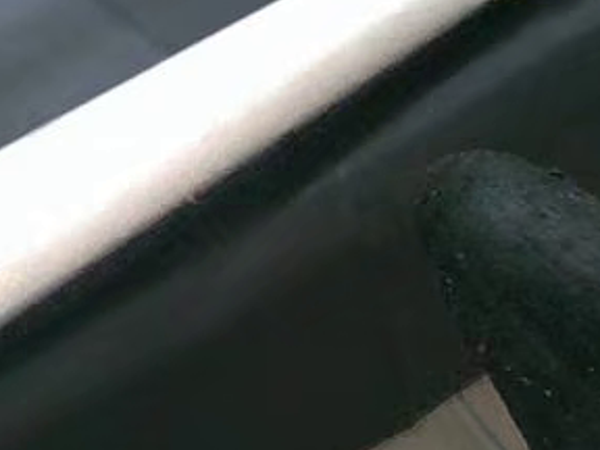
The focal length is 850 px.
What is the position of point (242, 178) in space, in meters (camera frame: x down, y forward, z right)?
(-0.014, 0.245, -0.017)

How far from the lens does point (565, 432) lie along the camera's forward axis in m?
0.083

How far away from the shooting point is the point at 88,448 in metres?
0.231

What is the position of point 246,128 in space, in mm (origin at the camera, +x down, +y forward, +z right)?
(-26, 225, -14)

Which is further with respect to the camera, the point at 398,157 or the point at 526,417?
the point at 398,157

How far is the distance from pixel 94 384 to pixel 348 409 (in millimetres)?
87

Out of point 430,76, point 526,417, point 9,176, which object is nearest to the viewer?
point 526,417

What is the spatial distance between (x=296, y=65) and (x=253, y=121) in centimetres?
2.0

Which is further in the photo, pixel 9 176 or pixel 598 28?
pixel 598 28

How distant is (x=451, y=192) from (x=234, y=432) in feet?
0.573

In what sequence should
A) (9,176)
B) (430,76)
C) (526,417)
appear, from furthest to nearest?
(430,76) > (9,176) > (526,417)

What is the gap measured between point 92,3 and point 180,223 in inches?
6.60

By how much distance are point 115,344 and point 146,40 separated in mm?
148

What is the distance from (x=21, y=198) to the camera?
0.655ft

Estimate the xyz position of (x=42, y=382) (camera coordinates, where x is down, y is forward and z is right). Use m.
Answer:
(0.042, 0.220, -0.068)

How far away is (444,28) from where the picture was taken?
259 millimetres

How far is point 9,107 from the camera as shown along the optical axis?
1.029 feet

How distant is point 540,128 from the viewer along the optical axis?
0.275 meters

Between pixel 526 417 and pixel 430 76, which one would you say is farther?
pixel 430 76

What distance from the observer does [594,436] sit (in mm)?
79

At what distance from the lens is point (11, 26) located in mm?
360

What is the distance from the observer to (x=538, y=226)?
8.4cm

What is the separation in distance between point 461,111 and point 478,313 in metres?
0.174
